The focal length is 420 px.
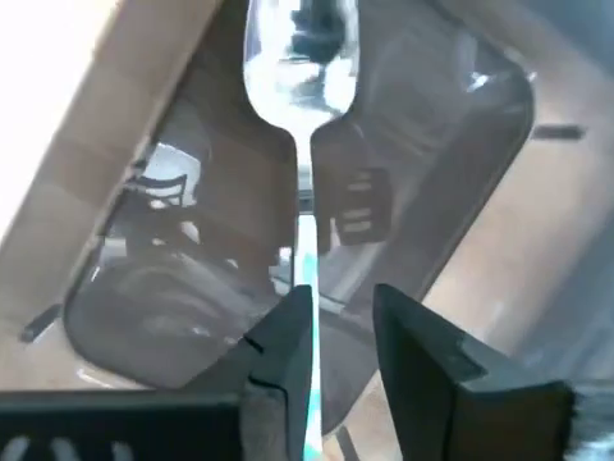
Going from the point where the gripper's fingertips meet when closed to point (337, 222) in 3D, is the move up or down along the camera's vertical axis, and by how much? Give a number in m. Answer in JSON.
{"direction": "up", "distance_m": 0.022}

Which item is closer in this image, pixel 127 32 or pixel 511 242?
pixel 127 32

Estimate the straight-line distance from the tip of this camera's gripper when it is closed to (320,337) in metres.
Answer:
0.064

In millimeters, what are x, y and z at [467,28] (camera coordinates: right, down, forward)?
(58, -73, 148)

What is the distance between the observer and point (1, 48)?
13.1 cm

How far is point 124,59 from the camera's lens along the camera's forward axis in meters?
0.137

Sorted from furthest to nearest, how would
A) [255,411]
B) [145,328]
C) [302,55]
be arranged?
[145,328] → [302,55] → [255,411]

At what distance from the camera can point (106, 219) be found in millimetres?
147

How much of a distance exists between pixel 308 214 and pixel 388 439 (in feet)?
0.360

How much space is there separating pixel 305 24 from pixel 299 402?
0.114 m

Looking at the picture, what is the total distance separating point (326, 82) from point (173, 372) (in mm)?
124

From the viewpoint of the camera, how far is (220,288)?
0.522 ft

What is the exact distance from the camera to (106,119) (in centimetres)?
14.0

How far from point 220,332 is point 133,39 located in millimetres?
109

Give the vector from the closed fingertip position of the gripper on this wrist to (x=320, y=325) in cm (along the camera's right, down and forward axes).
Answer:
(-0.5, 2.0, 5.8)

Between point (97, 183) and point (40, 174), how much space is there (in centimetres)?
1.9

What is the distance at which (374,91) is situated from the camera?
149 millimetres

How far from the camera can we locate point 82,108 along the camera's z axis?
0.455 feet

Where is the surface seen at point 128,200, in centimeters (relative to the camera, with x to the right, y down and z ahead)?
(-6.4, -1.1, 14.7)

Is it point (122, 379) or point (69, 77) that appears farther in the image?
point (122, 379)

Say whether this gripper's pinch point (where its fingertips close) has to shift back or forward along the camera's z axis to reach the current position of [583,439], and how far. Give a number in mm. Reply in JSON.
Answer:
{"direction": "back", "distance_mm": 73}

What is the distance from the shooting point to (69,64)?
135 millimetres

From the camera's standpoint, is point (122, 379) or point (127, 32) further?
point (122, 379)

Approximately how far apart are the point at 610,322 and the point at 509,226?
7.2 centimetres

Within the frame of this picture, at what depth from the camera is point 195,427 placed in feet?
0.115

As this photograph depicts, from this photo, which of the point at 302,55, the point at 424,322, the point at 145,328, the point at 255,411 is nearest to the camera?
the point at 255,411

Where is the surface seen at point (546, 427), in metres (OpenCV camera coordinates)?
(0.024, 0.019, 0.041)
